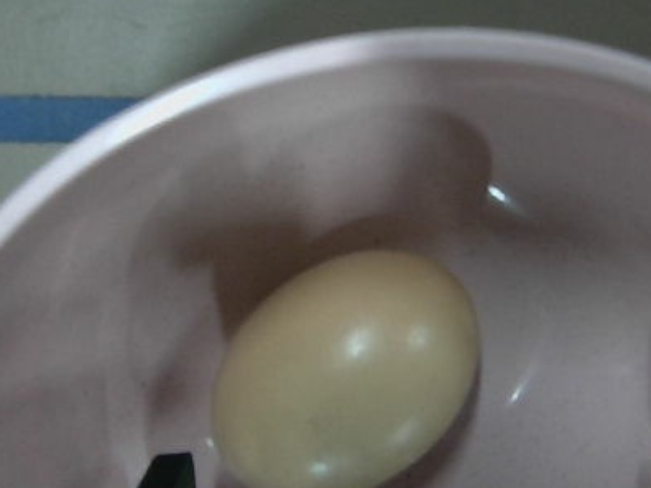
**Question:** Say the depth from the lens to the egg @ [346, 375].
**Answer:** Its depth is about 13.6 cm.

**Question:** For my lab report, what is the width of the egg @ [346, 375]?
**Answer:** 5.5 cm wide.

